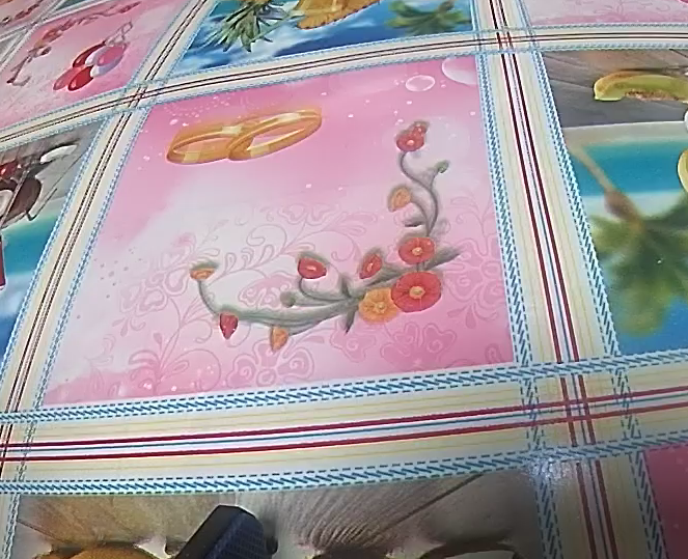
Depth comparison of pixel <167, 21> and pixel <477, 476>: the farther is pixel <167, 21>.
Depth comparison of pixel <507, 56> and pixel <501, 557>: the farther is pixel <507, 56>.
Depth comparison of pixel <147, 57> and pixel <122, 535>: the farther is pixel <147, 57>.
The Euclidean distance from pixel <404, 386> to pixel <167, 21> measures 25.0 cm.
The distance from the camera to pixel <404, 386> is 13.4 cm.
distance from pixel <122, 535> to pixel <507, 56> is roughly 18.9 cm
